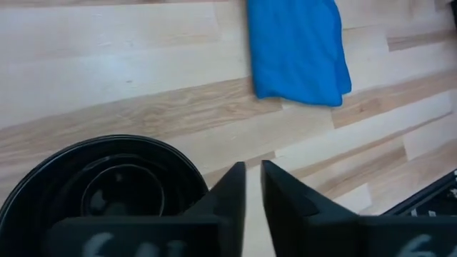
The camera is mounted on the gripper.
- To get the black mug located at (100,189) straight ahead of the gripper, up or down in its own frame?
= down
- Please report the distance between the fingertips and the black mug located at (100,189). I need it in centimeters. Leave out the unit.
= 15.3
